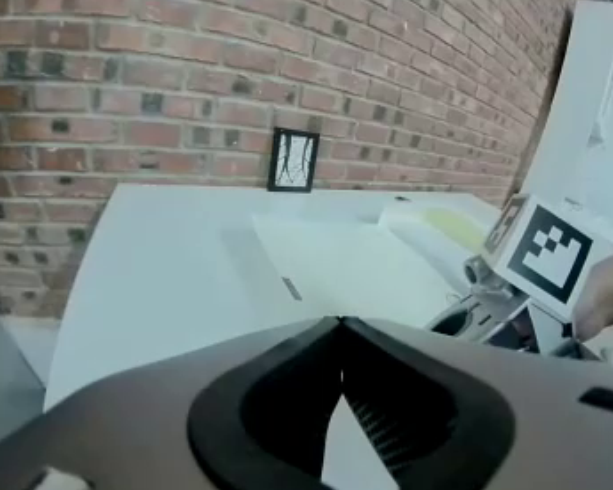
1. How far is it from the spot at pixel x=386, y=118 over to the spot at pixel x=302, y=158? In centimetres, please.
28.8cm
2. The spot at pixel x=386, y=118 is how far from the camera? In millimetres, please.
685mm
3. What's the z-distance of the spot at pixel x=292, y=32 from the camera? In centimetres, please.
46.1cm
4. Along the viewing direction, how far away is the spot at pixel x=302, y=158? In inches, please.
24.8in
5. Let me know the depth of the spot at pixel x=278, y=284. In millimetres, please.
381mm
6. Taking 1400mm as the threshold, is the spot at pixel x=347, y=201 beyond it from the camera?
nope
